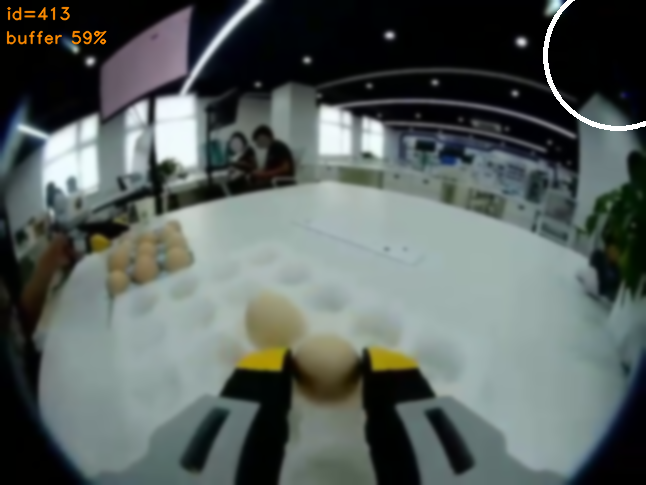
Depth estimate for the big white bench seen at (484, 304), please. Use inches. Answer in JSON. {"estimate_in": 8}
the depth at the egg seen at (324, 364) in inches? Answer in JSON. {"estimate_in": 4}
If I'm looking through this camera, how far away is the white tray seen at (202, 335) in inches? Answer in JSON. {"estimate_in": 5}
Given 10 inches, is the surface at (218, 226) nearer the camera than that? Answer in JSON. {"estimate": false}
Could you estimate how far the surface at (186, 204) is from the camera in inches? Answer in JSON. {"estimate_in": 75}
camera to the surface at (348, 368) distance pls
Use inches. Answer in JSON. {"estimate_in": 4}
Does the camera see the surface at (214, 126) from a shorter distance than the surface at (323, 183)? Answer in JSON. {"estimate": false}
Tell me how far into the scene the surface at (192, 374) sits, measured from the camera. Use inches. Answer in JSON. {"estimate_in": 4}
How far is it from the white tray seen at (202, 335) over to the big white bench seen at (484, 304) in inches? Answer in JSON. {"estimate_in": 12}
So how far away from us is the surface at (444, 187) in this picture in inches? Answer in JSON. {"estimate_in": 86}
